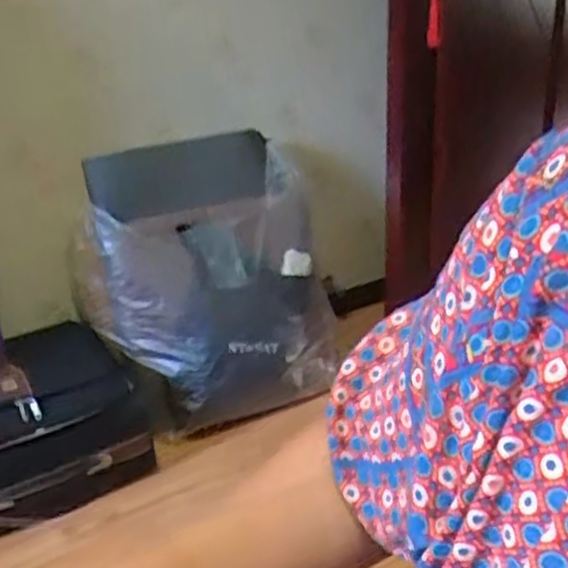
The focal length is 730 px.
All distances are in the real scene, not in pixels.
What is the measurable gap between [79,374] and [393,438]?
1.12 meters

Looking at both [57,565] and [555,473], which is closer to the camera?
[555,473]

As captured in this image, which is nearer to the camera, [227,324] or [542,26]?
[227,324]

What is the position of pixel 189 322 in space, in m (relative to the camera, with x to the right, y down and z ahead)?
(-0.196, 0.080, 1.510)

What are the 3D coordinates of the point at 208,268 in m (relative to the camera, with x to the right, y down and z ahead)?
(-0.157, -0.033, 1.521)

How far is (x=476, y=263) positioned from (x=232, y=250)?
1251 mm

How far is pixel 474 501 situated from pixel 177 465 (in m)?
1.24

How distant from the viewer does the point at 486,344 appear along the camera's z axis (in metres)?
0.30

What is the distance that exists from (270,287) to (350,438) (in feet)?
3.80

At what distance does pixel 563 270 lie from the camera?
0.27m

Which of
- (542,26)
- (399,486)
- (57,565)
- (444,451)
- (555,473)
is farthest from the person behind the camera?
(542,26)

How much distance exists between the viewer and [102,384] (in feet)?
4.64

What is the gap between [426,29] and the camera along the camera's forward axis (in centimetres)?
143.8

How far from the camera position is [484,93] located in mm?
1664

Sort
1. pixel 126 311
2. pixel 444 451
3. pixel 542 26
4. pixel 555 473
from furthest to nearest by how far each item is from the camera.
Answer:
pixel 542 26 → pixel 126 311 → pixel 444 451 → pixel 555 473

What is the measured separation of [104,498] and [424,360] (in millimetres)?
1142

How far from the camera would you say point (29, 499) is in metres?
1.29

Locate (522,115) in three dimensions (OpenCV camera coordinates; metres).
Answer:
(0.583, -0.410, 1.833)

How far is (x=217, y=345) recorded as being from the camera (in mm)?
1512

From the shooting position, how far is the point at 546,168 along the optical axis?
29.0cm

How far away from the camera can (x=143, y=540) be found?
1281 mm

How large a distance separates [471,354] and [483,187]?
159.5 centimetres
